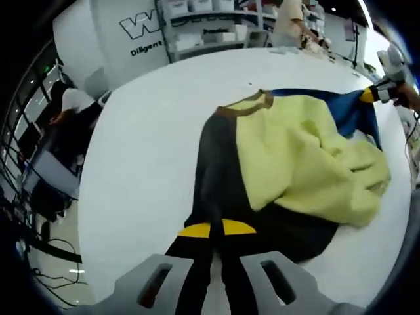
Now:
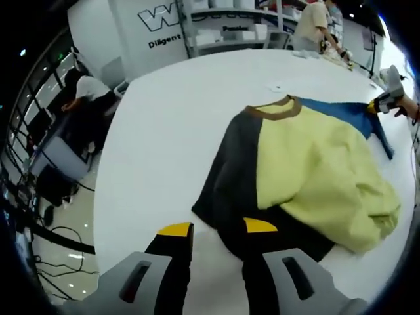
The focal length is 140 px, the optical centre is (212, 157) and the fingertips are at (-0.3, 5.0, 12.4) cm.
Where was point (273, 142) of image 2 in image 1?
[251, 138]
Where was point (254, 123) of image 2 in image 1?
[229, 122]
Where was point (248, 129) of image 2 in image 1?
[222, 129]
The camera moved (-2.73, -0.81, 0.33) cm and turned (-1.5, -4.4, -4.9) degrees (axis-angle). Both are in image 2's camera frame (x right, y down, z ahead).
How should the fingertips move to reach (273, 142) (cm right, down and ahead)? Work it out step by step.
Same point in image 1: (251, 138)
Lens distortion: too large to triangulate
Depth ≈ 19.9 cm
Right of the camera ≈ 9.4 cm
Down from the camera ≈ -2.2 cm
From the fingertips = (right, down, depth) − fingertips = (9.4, -2.2, 19.9) − (-0.3, 5.0, 12.4) = (9.7, -7.2, 7.5) cm
If I closed now, would that point be between the fingertips? no
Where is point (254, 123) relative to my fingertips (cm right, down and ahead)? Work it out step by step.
Same point in image 1: (229, 122)
Lens distortion: too large to triangulate
Depth ≈ 22.9 cm
Right of the camera ≈ 7.3 cm
Down from the camera ≈ -5.8 cm
From the fingertips = (right, down, depth) − fingertips = (7.3, -5.8, 22.9) − (-0.3, 5.0, 12.4) = (7.6, -10.8, 10.5) cm
If I closed now, would that point be between the fingertips? no
